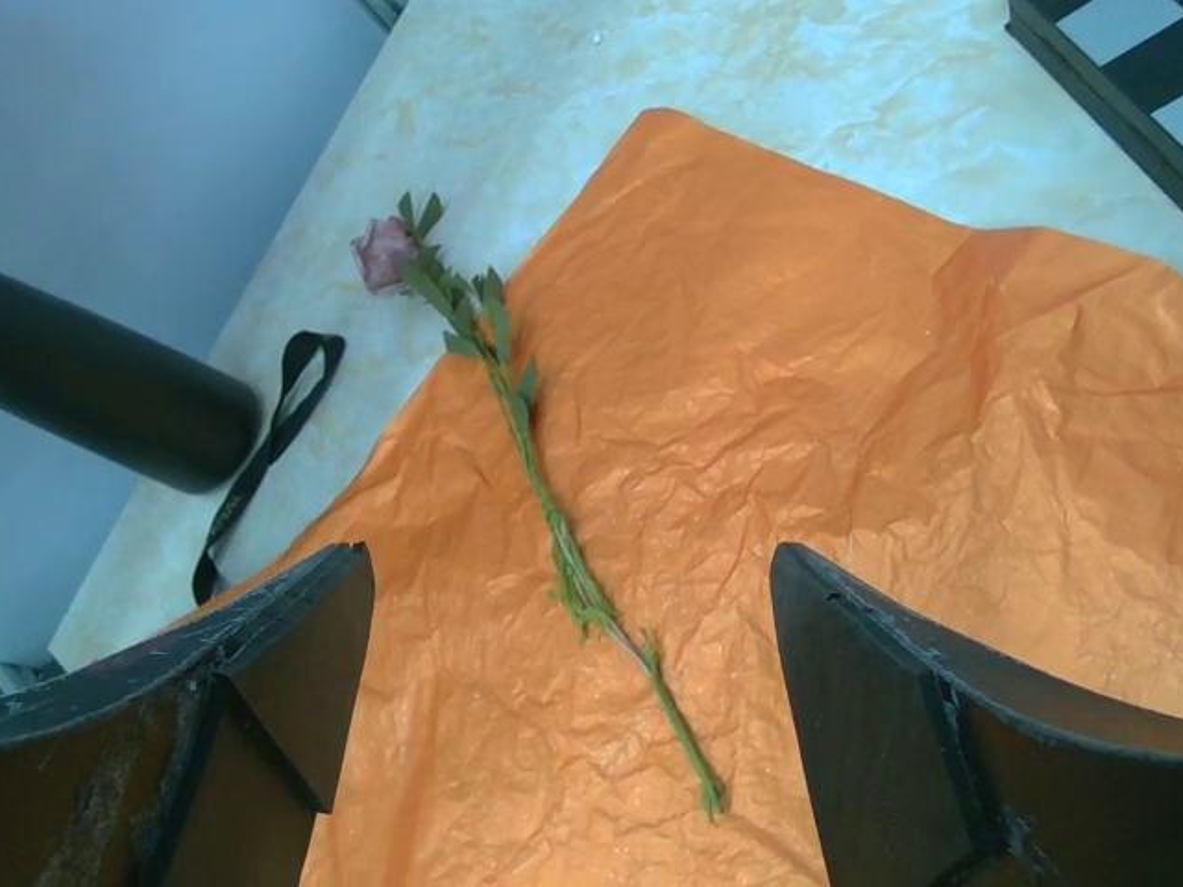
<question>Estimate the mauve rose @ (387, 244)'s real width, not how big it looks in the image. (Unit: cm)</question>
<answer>It measures about 5 centimeters.</answer>
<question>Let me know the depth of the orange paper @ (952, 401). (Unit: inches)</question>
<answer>It's 13 inches away.</answer>
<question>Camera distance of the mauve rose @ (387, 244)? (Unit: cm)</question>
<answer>57 centimeters or so.</answer>
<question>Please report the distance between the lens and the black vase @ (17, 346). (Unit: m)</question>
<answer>The camera is 0.50 meters from the black vase @ (17, 346).</answer>
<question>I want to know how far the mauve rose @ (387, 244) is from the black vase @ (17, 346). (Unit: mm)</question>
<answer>Approximately 242 millimeters.</answer>
